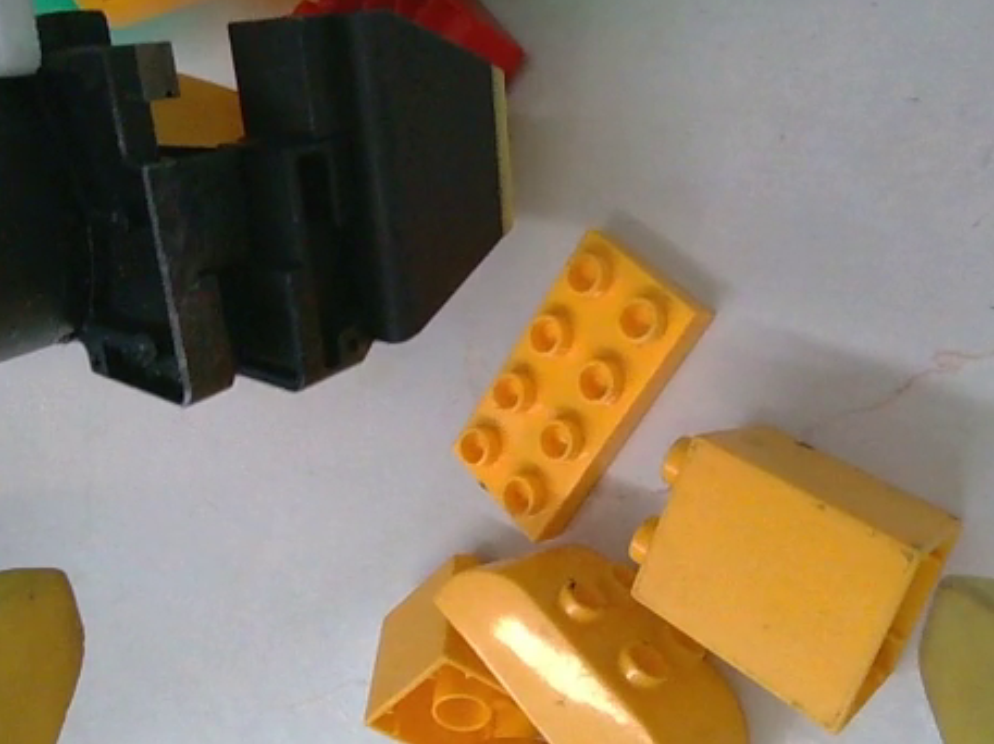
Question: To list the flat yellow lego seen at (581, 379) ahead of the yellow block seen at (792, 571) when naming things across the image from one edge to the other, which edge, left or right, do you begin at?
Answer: left

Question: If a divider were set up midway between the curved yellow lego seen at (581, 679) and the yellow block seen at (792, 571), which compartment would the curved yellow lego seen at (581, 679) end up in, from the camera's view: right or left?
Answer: left

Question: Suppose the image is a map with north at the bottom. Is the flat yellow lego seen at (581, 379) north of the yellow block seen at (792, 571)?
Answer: no

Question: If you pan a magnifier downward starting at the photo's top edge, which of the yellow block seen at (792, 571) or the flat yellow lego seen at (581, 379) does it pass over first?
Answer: the flat yellow lego

